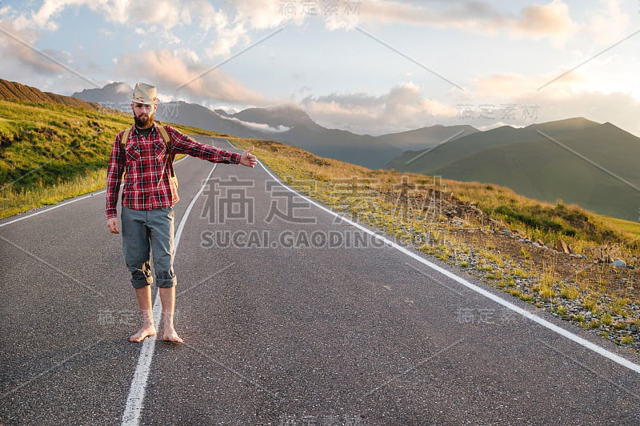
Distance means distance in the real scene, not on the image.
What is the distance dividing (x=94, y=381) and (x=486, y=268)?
5.76 m

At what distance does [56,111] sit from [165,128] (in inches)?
2100

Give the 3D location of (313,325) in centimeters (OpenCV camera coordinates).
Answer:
(-7, 123, 436)

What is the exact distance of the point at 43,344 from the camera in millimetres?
3822

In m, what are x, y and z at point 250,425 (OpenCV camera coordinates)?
(-0.48, 1.46, 2.73)

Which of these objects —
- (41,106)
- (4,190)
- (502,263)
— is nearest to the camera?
(502,263)

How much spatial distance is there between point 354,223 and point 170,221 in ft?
23.0

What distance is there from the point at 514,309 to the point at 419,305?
1168 millimetres

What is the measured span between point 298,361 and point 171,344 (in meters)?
1.30

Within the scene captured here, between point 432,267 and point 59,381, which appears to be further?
point 432,267

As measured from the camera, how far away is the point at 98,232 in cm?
877

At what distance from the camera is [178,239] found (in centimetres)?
834

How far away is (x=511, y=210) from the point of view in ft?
68.4

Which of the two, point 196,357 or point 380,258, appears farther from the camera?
point 380,258

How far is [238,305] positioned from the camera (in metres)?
4.90

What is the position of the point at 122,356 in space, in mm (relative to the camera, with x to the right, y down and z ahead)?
(-1811, 1313, 3646)

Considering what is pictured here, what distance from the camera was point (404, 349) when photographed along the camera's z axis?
12.7ft

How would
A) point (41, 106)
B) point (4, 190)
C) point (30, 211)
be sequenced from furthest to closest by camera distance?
point (41, 106) > point (4, 190) > point (30, 211)

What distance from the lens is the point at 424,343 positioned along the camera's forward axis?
13.1ft

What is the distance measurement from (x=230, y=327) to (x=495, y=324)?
2.96 metres

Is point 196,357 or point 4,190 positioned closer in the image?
point 196,357

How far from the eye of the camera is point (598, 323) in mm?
4645

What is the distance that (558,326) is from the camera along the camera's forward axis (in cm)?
454
